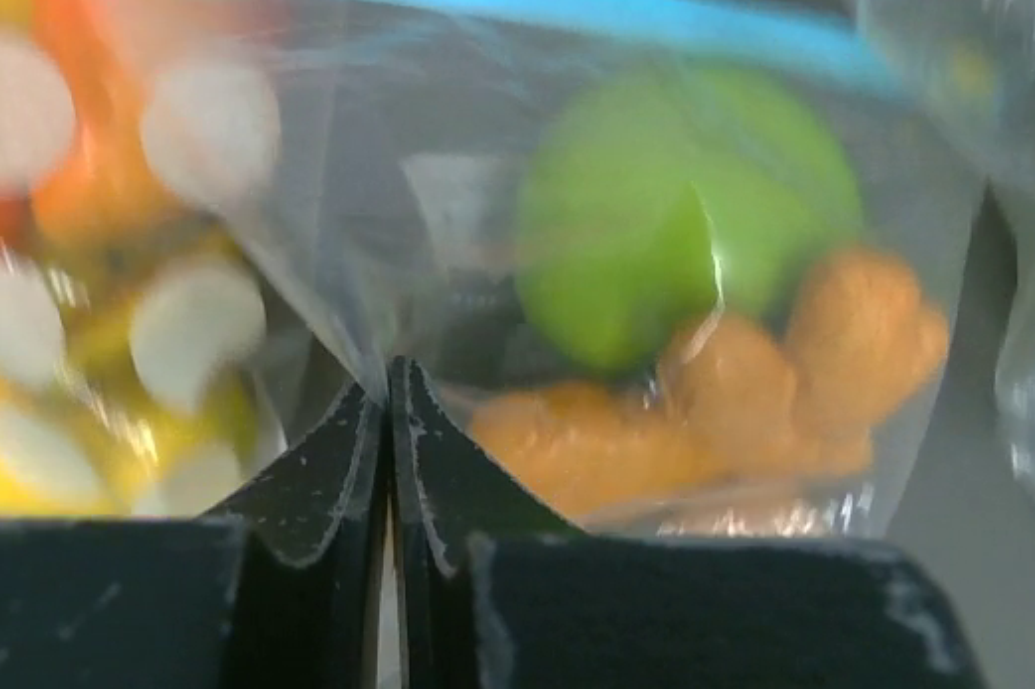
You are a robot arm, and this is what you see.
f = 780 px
the round green fruit span across = 66 mm
the round green fruit depth from viewpoint = 204 mm
